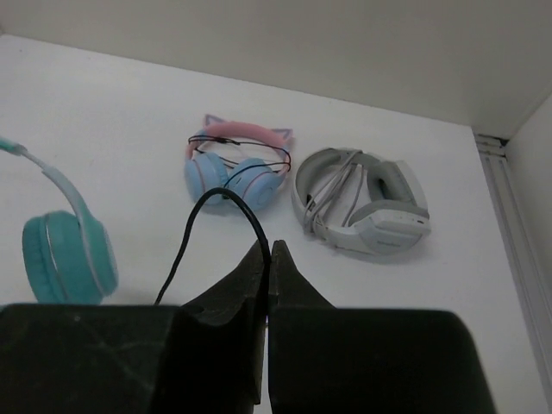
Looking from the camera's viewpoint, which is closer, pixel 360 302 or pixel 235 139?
pixel 360 302

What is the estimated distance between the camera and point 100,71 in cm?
72.3

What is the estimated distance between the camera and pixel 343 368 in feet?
0.097

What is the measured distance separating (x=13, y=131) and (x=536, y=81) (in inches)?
38.94

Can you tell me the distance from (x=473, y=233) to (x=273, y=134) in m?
0.395

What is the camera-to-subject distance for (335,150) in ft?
1.988

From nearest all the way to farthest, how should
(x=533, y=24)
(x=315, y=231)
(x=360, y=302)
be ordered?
(x=360, y=302)
(x=315, y=231)
(x=533, y=24)

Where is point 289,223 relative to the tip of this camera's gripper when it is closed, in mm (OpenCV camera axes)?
(15, 12, 401)

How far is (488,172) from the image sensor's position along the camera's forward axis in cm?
70.8

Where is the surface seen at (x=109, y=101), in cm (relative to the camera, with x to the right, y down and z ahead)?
(-34.9, -20.6, 67.1)

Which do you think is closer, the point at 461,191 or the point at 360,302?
the point at 360,302

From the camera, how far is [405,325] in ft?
0.106

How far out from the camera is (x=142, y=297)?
0.453m

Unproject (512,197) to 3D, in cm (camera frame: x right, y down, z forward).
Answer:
(46.1, -1.3, 67.4)

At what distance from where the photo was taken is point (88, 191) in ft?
1.777

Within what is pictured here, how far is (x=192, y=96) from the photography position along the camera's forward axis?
2.332ft

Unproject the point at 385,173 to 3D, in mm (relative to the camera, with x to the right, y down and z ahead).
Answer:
(160, -48, 533)

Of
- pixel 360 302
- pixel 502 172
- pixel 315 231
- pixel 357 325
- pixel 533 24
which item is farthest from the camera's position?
pixel 502 172

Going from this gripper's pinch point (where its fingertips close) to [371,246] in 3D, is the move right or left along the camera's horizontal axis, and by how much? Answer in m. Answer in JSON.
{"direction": "right", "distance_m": 0.132}

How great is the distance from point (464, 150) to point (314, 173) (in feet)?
1.179

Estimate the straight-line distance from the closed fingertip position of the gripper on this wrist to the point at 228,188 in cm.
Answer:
34.5

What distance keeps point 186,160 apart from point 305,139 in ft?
0.815

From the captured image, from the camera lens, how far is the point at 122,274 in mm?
468

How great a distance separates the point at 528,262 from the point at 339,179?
1.168 feet

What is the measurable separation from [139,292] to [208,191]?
0.544ft

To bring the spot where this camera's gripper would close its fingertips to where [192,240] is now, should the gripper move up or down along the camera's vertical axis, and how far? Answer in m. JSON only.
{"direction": "down", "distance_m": 0.035}

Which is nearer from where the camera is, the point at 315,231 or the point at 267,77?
the point at 315,231
